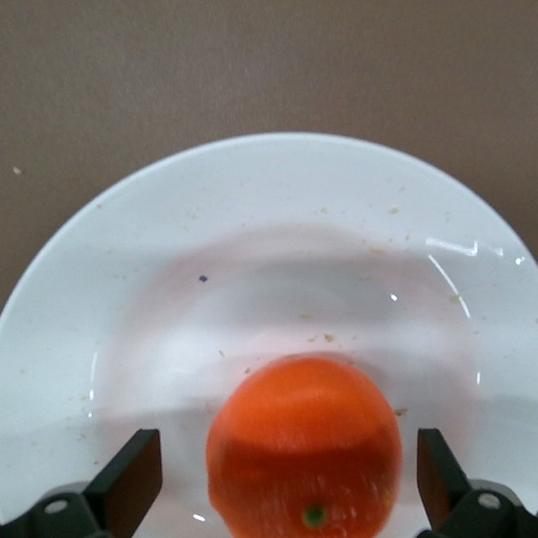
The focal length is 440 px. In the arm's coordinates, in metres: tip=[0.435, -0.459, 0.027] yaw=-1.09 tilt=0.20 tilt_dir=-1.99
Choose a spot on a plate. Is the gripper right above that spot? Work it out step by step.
Plate: pixel (270, 224)
Going straight down, the gripper lands at: (290, 437)
Error right in the image ~ -0.003 m
Error up in the image ~ 0.078 m
Image right, in the arm's axes = (cos(yaw), sin(yaw)) = (cos(-1.09), sin(-1.09)) = (0.462, -0.887)
Image up, in the arm's axes = (-sin(yaw), cos(yaw)) = (0.887, 0.462)
Move = error right * image right + error up * image up = -0.003 * (0.462, -0.887) + 0.078 * (0.887, 0.462) = (0.068, 0.039) m
Target = tip + move = (0.435, -0.459) + (0.068, 0.039) = (0.503, -0.420) m
Length of the move = sqrt(0.068**2 + 0.039**2) = 0.078 m
Lined up (within 0.02 m)? 0.078 >= 0.02, so no
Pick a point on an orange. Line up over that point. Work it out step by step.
Orange: pixel (306, 450)
Going straight down, the gripper lands at: (290, 437)
Error right in the image ~ 0.004 m
Error up in the image ~ 0.012 m, ignoring height (the point only appears below the landing spot because of the viewpoint)
Image right, in the arm's axes = (cos(yaw), sin(yaw)) = (cos(-1.09), sin(-1.09)) = (0.462, -0.887)
Image up, in the arm's axes = (-sin(yaw), cos(yaw)) = (0.887, 0.462)
Move = error right * image right + error up * image up = 0.004 * (0.462, -0.887) + 0.012 * (0.887, 0.462) = (0.012, 0.002) m
Target = tip + move = (0.435, -0.459) + (0.012, 0.002) = (0.447, -0.457) m
Length of the move = sqrt(0.012**2 + 0.002**2) = 0.012 m
Lined up before moving (within 0.02 m)? 0.012 < 0.02, so yes
